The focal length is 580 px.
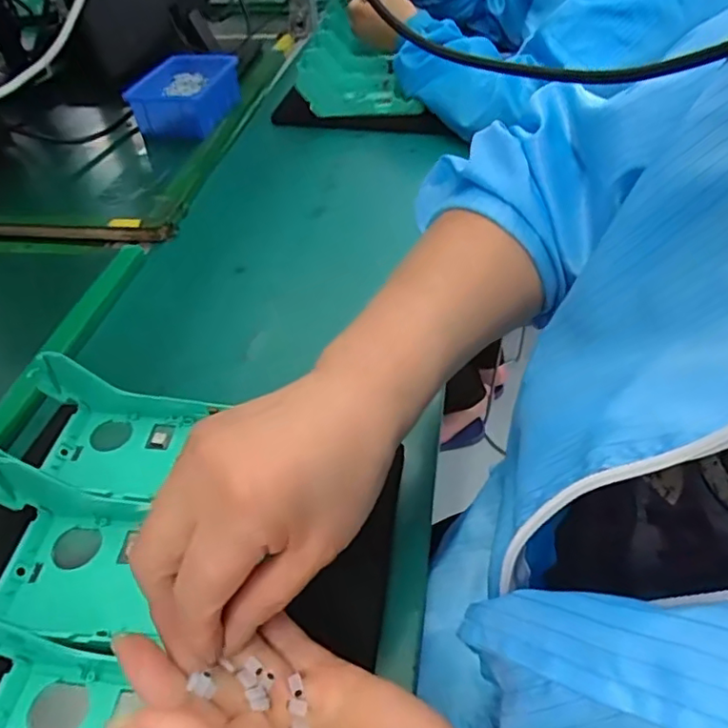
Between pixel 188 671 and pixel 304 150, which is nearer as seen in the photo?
pixel 188 671

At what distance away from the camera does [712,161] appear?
8.07 inches

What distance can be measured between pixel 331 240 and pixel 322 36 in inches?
13.36

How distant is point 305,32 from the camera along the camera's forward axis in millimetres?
1022

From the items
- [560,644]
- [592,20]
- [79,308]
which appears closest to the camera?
[560,644]

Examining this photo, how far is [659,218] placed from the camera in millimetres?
220

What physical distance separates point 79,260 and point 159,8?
408 millimetres

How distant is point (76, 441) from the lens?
381 millimetres

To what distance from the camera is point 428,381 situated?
0.855 feet

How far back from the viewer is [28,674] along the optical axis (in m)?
0.282

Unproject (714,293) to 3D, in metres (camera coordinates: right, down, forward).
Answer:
(0.122, -0.024, 0.201)

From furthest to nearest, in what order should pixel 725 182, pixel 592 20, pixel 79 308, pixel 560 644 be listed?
1. pixel 592 20
2. pixel 79 308
3. pixel 725 182
4. pixel 560 644

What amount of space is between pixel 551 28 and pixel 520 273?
476mm

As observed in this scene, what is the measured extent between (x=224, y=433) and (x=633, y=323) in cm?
16.5

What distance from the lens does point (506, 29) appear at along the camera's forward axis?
996 millimetres

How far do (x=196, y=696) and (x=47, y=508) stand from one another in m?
0.173

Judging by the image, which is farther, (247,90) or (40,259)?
(247,90)

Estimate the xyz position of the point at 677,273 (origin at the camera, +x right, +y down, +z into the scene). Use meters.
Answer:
(0.117, -0.034, 0.215)

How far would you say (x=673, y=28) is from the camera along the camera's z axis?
24.16 inches

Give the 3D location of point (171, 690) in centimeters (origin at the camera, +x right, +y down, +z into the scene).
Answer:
(-7.4, 12.6, 22.3)

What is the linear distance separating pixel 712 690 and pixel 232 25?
3.888 ft

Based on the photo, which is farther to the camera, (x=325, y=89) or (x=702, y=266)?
(x=325, y=89)

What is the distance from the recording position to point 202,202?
23.92 inches
